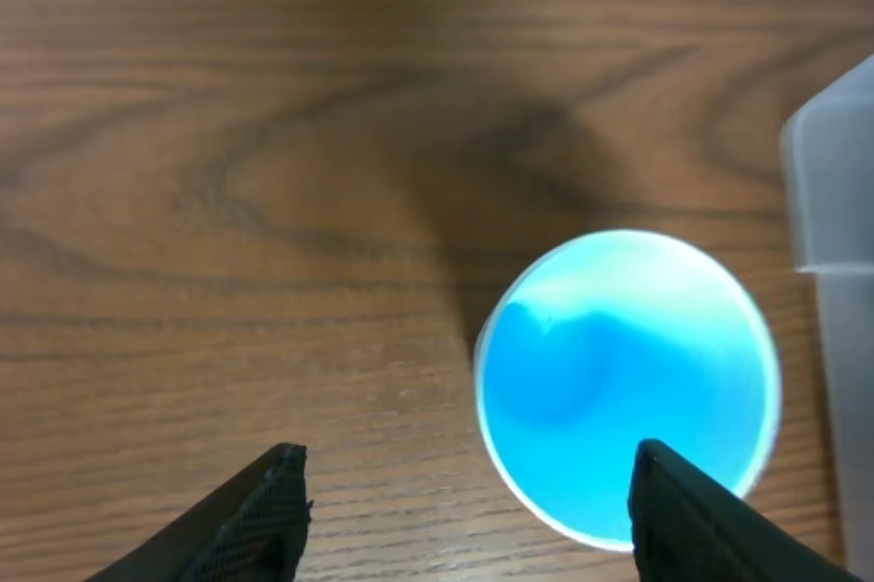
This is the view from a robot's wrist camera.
(1) Is the light blue cup at 627,358 left or right of the gripper, and by how much?
[A] 0.062 m left [B] 0.062 m right
Solution: B
(2) Along the gripper's pointing direction, how far is the fingertip plane from the light blue cup at 627,358?
[A] 0.193 m [B] 0.095 m
Solution: B
